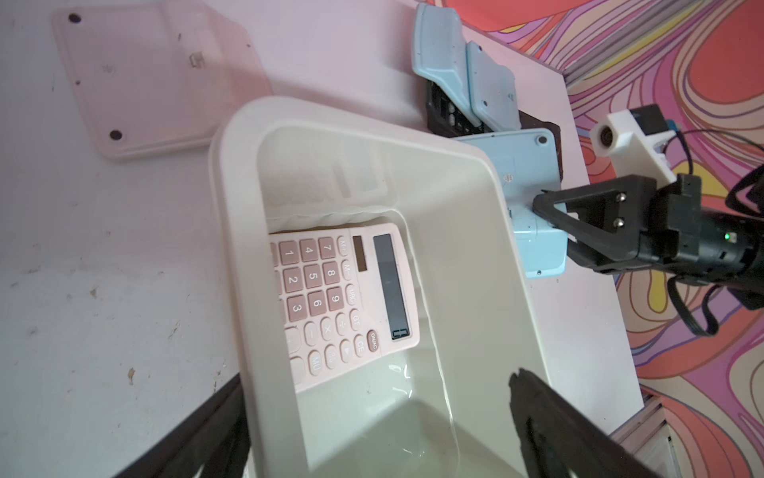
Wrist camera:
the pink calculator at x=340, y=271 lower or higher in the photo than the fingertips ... higher
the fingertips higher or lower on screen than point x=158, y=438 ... higher
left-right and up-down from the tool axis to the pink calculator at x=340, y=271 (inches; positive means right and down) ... -1.5, 1.7
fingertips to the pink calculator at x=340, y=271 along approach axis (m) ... 0.131
